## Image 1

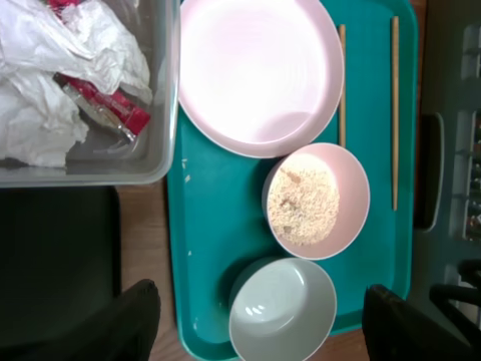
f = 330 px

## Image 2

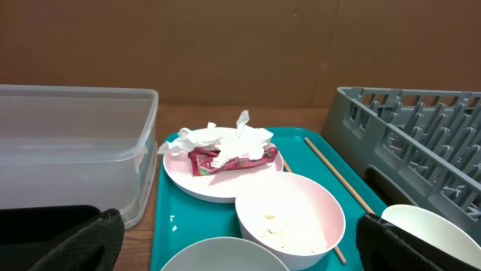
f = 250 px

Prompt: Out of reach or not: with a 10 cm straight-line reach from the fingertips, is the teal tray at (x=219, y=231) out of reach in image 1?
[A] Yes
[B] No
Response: A

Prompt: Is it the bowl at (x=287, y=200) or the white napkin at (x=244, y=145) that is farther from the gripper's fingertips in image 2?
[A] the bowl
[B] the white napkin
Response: B

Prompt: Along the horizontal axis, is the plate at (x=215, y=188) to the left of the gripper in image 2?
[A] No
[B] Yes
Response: B

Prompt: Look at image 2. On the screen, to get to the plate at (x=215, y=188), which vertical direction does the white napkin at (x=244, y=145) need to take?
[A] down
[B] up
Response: A

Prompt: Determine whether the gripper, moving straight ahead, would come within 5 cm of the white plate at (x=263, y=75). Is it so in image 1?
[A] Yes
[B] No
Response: A

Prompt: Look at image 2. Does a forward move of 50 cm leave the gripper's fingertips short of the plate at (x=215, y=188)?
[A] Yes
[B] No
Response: B

